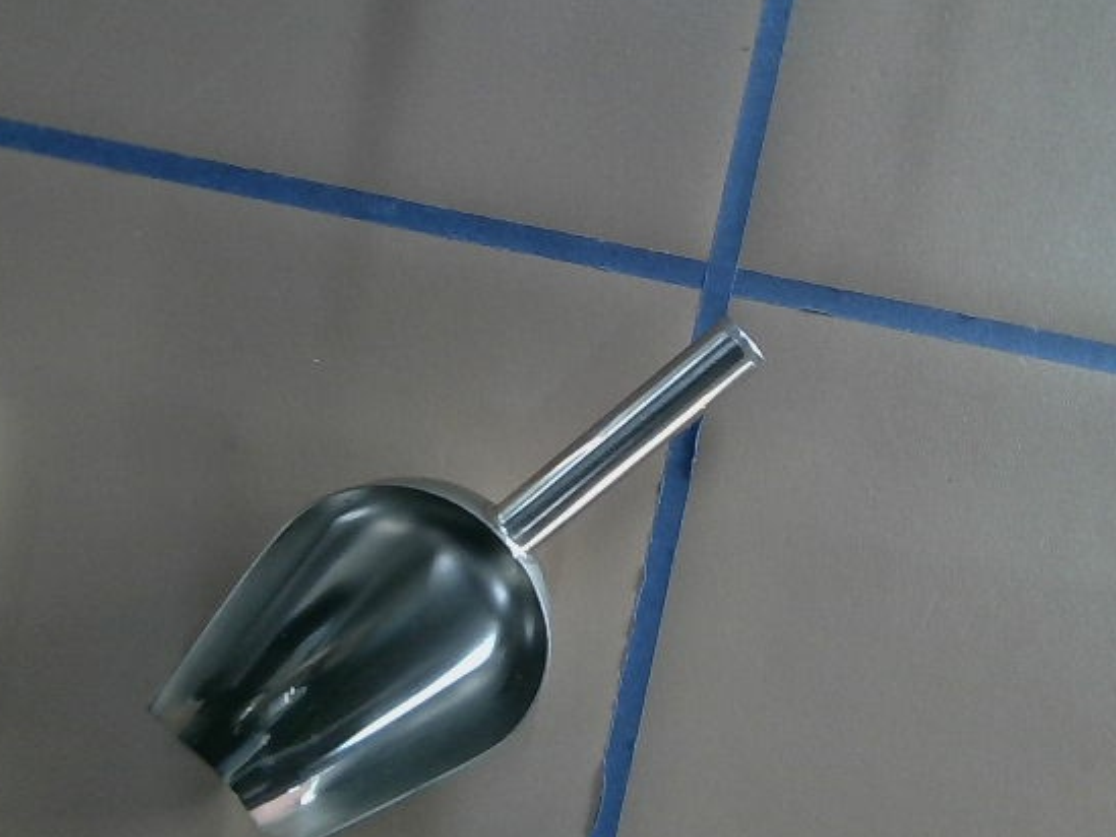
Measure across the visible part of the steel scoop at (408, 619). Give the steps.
Actual size ~ 23.0 cm
Opposite edges: (228, 783), (733, 325)
Apparent size = sqrt((733 - 228)**2 + (783 - 325)**2) = 682 px
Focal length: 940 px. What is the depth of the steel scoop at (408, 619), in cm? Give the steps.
Distance from the camera = focal length * actual size / apparent size = 940 * 23.0 / 682 = 31.7 cm
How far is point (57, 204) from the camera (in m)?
0.328
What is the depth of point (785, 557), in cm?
33.7
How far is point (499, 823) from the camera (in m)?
0.340
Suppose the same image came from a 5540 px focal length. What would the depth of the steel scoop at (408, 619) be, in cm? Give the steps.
Distance from the camera = focal length * actual size / apparent size = 5540 * 23.0 / 682 = 186.8 cm
